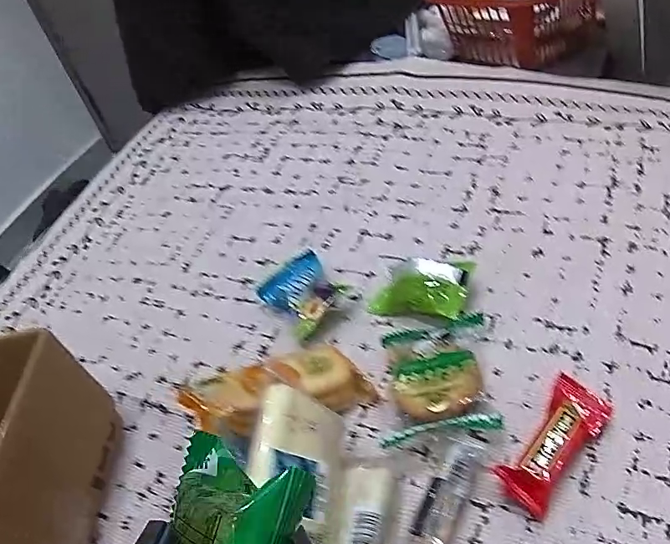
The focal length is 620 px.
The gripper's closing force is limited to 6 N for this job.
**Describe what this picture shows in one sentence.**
Several small wrapped snacks lie on a pale cloth with a dark dashed pattern, with part of a cardboard box on the left and a basket in the background.

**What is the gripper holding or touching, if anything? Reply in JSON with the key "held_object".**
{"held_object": "green wrapped packet"}

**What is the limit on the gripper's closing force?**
6 N

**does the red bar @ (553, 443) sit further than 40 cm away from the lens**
No.

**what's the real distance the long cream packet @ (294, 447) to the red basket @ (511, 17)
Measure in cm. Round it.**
48 cm.

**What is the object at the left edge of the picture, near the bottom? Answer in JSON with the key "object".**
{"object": "brown cardboard box"}

